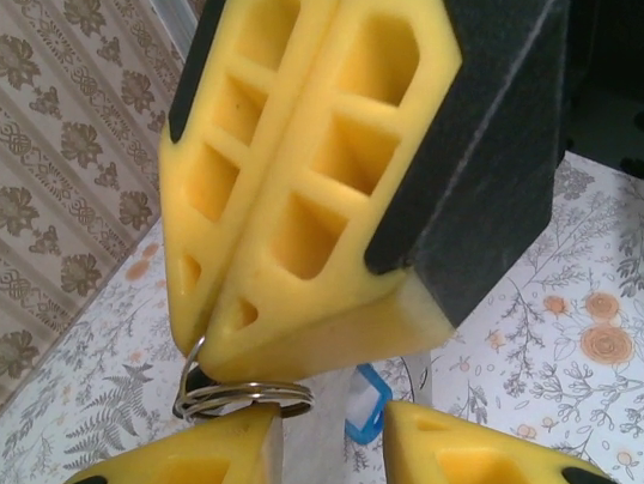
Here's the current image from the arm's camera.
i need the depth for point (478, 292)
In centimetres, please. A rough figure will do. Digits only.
8

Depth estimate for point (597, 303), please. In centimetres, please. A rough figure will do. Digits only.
43

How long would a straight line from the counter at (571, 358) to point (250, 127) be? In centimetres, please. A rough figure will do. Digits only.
42

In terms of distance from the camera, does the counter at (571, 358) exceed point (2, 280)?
No

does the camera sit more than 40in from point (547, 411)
No

